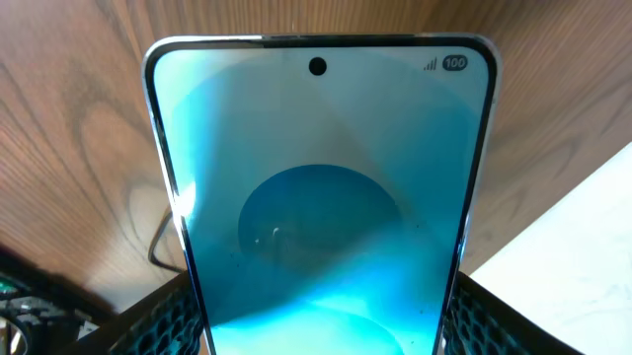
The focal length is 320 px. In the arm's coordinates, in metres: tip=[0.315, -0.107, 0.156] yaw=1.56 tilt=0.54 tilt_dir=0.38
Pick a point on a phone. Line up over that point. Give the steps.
Phone: pixel (321, 129)
Going straight down, the gripper lands at: (315, 291)
Error right in the picture ≈ 0.005 m
Error up in the picture ≈ 0.047 m
Picture right, in the arm's axes = (cos(yaw), sin(yaw)) = (cos(1.56), sin(1.56)) = (0.011, 1.000)
Picture up, in the arm's axes = (-sin(yaw), cos(yaw)) = (-1.000, 0.011)
Move = error right × picture right + error up × picture up = 0.005 × (0.011, 1.000) + 0.047 × (-1.000, 0.011) = (-0.047, 0.006) m
Goal = tip + move = (0.315, -0.107) + (-0.047, 0.006) = (0.268, -0.101) m
Length of the move = √((-0.047)² + 0.006²) = 0.047 m
Lined up before moving (within 0.02 m)? 0.047 ≥ 0.02, so no
